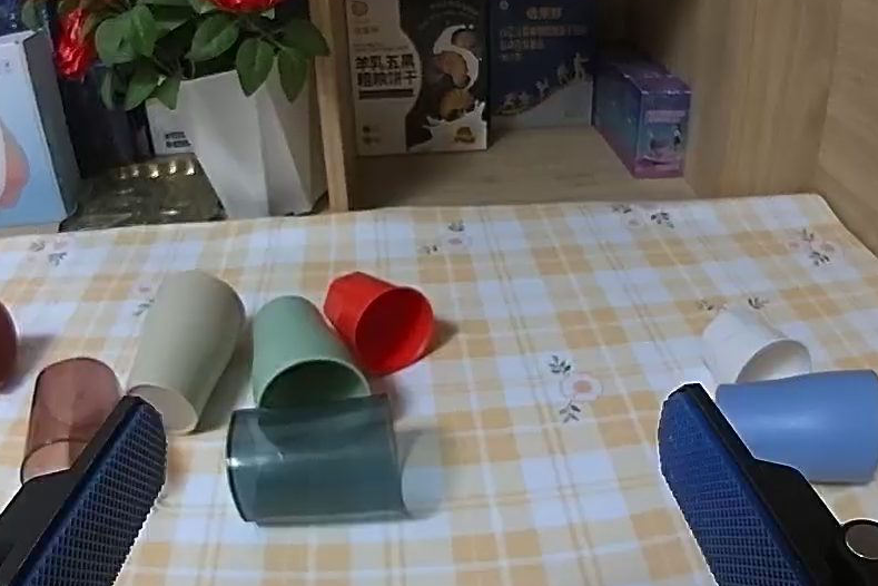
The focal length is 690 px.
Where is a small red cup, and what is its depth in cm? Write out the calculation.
Position in the image: (383, 322)
Edge pixels: (352, 273), (414, 362)
Apparent span = sqrt((414 - 352)^2 + (362 - 273)^2) = 108 px
Actual span: about 8.0 cm
Depth = focal length * actual span / apparent span = 690 * 8.0 / 108 = 51.1 cm
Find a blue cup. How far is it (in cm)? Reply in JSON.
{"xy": [821, 422], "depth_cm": 33.5}
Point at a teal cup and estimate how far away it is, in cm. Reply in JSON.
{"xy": [303, 362], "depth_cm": 43.7}
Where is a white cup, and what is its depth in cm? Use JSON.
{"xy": [741, 348], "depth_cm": 41.1}
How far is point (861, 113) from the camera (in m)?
0.59
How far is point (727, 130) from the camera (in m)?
0.68
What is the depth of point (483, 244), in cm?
64.7
